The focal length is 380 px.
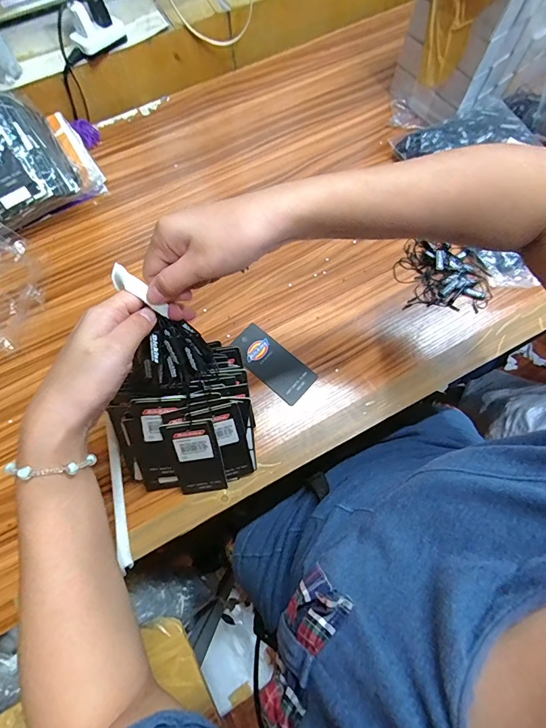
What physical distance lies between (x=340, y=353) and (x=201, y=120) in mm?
442

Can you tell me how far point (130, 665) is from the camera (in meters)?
0.253

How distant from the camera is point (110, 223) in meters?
0.539

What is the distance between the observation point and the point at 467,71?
0.500 m

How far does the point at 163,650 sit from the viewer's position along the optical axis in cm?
37.1

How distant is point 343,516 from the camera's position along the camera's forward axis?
0.380m

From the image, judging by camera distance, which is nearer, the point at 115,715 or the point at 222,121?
the point at 115,715

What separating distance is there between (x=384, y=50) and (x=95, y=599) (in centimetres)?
81.7

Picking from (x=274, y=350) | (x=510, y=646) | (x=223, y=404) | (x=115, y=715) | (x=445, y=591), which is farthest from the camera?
(x=274, y=350)

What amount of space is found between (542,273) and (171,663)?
47.8 cm

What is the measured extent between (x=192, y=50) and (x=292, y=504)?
705mm

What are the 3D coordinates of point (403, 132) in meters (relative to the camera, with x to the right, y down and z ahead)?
(0.200, -0.355, 0.579)

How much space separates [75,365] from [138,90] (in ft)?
1.913

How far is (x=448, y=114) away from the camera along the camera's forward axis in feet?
1.822

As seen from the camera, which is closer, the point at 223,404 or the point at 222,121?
the point at 223,404

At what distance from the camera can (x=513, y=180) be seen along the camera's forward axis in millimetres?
253

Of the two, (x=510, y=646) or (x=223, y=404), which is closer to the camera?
(x=510, y=646)

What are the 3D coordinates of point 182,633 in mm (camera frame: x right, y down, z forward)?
(-89, 268, 374)

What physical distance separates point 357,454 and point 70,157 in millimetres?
591

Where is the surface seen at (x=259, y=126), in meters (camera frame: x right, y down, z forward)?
(-0.022, -0.371, 0.589)

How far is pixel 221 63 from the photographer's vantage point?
2.051 feet

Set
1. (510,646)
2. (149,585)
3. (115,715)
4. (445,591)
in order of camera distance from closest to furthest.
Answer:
(510,646)
(445,591)
(115,715)
(149,585)

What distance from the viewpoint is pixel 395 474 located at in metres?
0.400
